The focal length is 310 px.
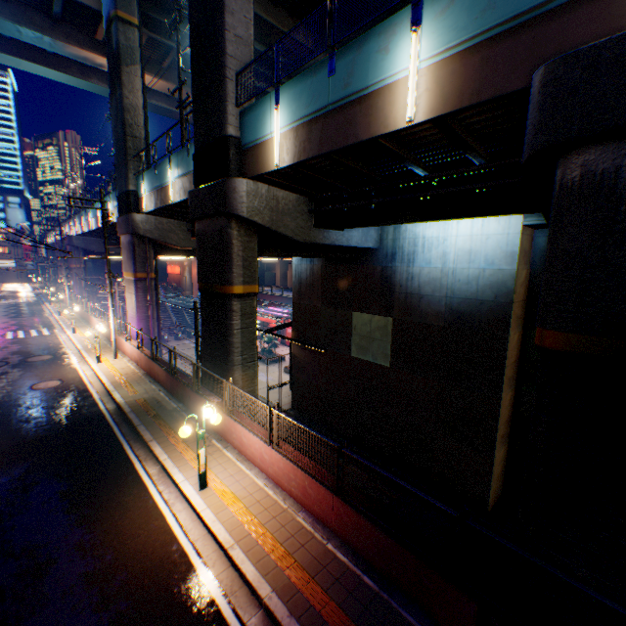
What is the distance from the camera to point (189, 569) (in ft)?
21.3

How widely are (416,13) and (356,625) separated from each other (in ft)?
39.9

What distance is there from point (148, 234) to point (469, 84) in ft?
72.6

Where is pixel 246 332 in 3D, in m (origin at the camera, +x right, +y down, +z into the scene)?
(-2.91, 0.84, 13.77)

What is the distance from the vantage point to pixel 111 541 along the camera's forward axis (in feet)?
23.4

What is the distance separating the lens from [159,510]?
803cm

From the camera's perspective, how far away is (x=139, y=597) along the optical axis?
5953 mm

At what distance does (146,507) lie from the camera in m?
8.12

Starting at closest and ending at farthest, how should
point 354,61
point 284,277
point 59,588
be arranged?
point 59,588 < point 354,61 < point 284,277

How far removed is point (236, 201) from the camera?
1205 cm

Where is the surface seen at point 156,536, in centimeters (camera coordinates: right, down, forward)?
(-362, 519, 726)

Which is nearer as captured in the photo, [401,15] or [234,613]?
[234,613]

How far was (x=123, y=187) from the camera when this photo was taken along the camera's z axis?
2262 cm

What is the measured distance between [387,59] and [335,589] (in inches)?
455

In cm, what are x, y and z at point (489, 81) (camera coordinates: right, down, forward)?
(343, -449, 608)

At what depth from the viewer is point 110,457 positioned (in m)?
10.1

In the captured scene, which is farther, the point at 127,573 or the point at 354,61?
the point at 354,61

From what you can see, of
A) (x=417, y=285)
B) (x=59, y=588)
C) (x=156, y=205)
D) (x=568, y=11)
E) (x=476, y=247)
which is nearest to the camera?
(x=568, y=11)

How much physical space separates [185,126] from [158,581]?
17.6 meters

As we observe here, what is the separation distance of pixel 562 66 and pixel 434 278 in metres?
12.1

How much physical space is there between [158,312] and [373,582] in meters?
23.9

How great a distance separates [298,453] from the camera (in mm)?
8484

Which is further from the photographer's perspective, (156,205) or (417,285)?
(156,205)
